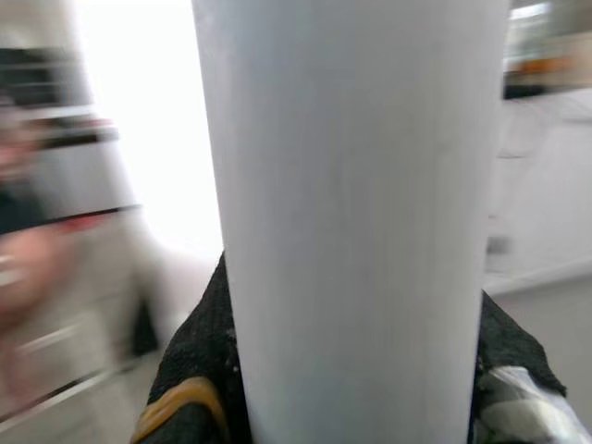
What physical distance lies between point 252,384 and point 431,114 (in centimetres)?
4.8

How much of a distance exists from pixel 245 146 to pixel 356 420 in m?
0.045

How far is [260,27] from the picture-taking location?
0.042 metres

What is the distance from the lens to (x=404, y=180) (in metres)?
0.050

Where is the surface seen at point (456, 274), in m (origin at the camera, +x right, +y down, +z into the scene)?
(0.024, 0.009, 0.055)

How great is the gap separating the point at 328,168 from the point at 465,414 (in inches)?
1.87

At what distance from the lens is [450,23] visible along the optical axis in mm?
41

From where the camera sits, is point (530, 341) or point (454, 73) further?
point (530, 341)

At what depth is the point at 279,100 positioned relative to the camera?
45 mm

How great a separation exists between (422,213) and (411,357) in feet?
0.078

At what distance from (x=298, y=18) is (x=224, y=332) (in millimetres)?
48

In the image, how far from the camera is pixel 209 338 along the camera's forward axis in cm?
6.0

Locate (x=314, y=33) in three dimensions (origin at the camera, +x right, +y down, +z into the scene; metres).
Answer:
(0.002, -0.020, 0.041)

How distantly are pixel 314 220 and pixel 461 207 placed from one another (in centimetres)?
2.1

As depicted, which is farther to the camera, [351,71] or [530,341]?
[530,341]

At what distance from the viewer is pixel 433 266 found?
5.4cm

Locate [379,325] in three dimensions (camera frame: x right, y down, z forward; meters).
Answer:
(0.013, 0.017, 0.057)

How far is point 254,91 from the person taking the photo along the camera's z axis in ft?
0.161

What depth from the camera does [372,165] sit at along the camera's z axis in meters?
0.048

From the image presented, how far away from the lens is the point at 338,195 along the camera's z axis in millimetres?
49
